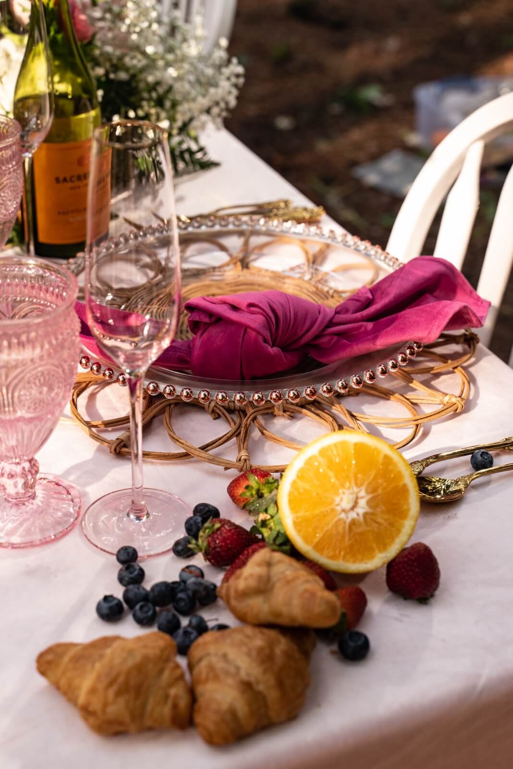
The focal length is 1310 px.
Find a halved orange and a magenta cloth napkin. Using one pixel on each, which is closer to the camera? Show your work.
Halved orange: at (348, 502), depth ≈ 76.1 cm
Magenta cloth napkin: at (319, 327), depth ≈ 93.8 cm
Comparison: 76.1 < 93.8
Answer: halved orange
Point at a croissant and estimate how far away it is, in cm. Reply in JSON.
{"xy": [121, 681], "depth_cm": 67.0}
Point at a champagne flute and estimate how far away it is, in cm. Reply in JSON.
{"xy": [131, 307], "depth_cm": 76.3}
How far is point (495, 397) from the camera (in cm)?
95.2
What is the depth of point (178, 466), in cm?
87.2
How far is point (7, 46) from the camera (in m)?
1.02
